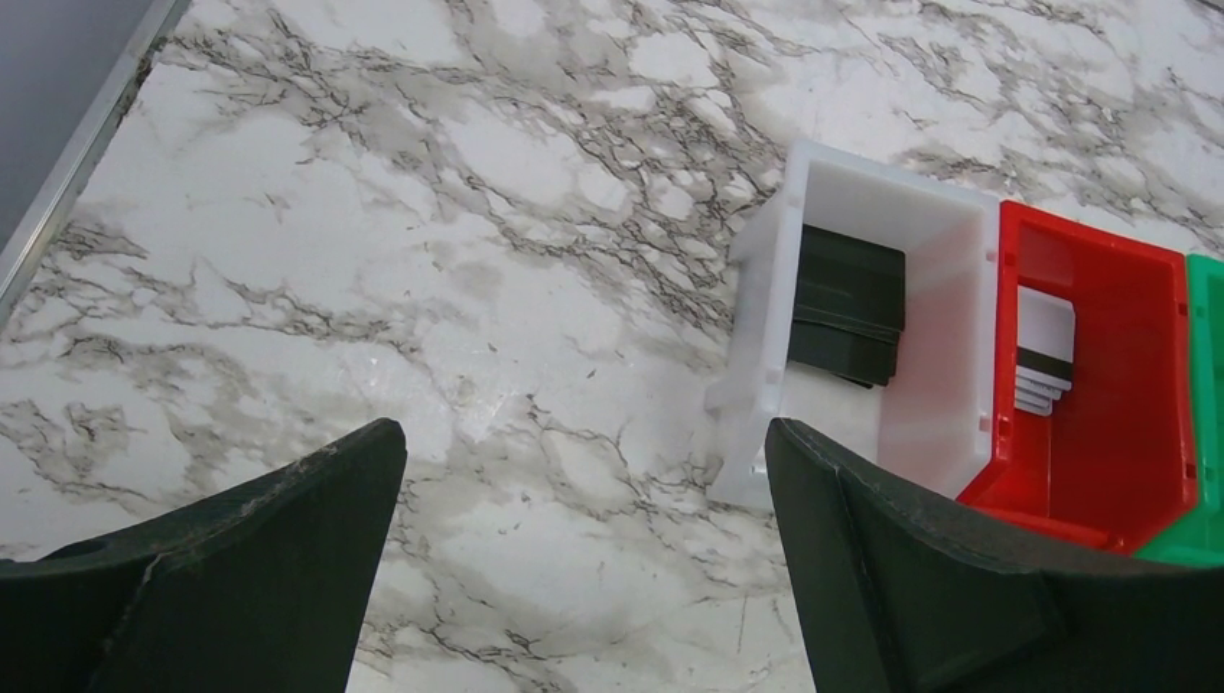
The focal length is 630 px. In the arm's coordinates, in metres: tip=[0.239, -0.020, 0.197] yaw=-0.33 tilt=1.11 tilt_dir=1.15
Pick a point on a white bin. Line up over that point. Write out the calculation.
White bin: pixel (852, 195)
Going straight down, the gripper lands at: (532, 470)
Offset right in the image ≈ 0.161 m
Offset up in the image ≈ 0.143 m
Image right, in the arm's axes = (cos(yaw), sin(yaw)) = (cos(-0.33), sin(-0.33)) = (0.946, -0.324)
Image up, in the arm's axes = (-sin(yaw), cos(yaw)) = (0.324, 0.946)
Move = offset right × image right + offset up × image up = 0.161 × (0.946, -0.324) + 0.143 × (0.324, 0.946) = (0.199, 0.083) m
New position = tip + move = (0.239, -0.020) + (0.199, 0.083) = (0.438, 0.063) m
Distance to move = √(0.199² + 0.083²) = 0.216 m
Lined up to begin with (within 0.02 m)? 0.216 ≥ 0.02, so no
